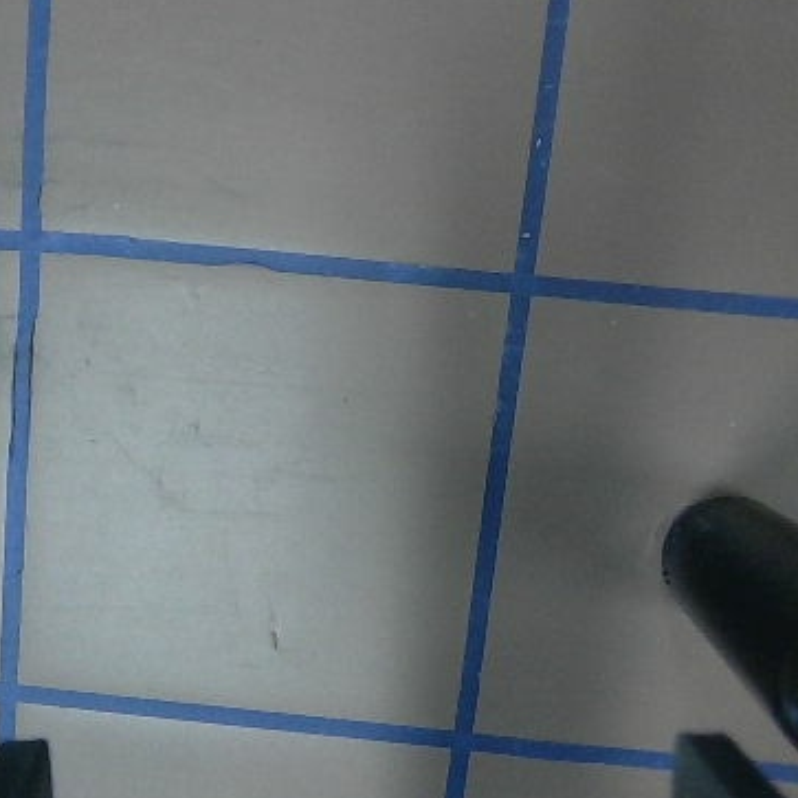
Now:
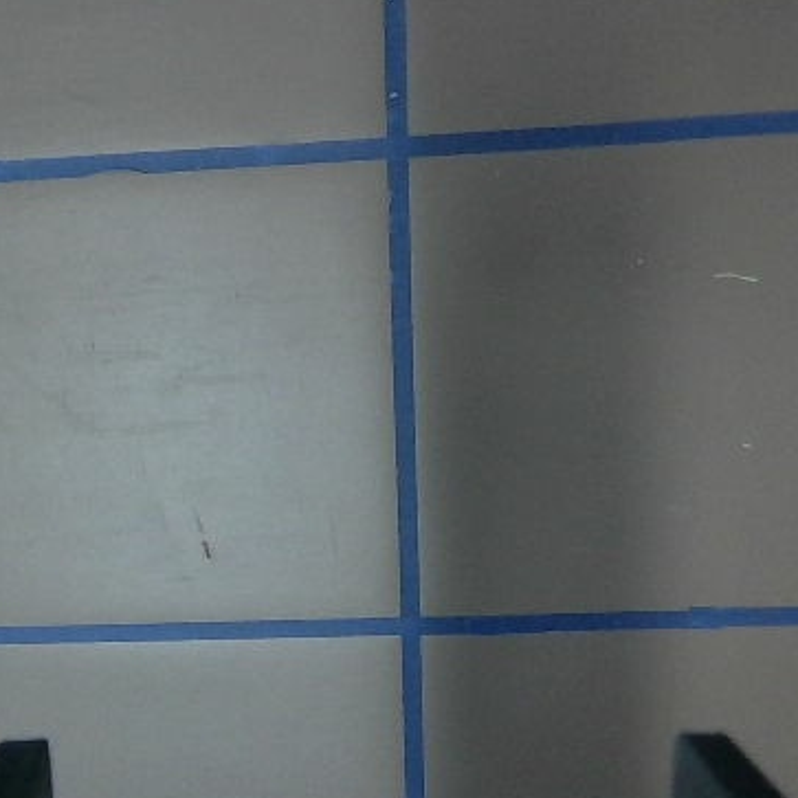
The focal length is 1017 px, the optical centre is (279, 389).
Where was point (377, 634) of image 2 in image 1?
[427, 744]
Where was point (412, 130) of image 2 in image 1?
[539, 270]
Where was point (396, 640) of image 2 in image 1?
[446, 753]
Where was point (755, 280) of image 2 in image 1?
out of view
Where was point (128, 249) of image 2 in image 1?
[247, 341]
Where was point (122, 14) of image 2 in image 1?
[280, 119]
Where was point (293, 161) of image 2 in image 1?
[421, 282]
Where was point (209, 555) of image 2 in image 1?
[277, 646]
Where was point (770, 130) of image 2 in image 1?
out of view
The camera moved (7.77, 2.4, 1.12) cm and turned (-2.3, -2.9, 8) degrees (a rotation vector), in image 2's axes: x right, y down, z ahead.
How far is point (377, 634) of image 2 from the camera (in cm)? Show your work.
In image 1: (427, 744)
Lens distortion: small
Without the rotation = (427, 744) rotated by (2.3, 2.9, -8) degrees = (523, 675)
Shift in x = 523 - 377 = 146 px
Pixels from centre = 523 - 279 = 244 px
Depth = (focal length · move right - pixels from centre · move ahead) / shift = (1017 · 7.77 - 244 · 1.12) / 146 = (7902.09 - 273.28) / 146 = 7628.81 / 146 = 52.3 cm
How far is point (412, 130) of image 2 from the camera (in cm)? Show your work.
In image 1: (539, 270)
Lens distortion: small
Without the rotation = (539, 270) rotated by (2.3, 2.9, -8) degrees = (574, 187)
Shift in x = 574 - 412 = 162 px
Pixels from centre = 574 - 279 = 295 px
Depth = (focal length · move right - pixels from centre · move ahead) / shift = (1017 · 7.77 - 295 · 1.12) / 162 = (7902.09 - 330.4) / 162 = 7571.69 / 162 = 46.7 cm
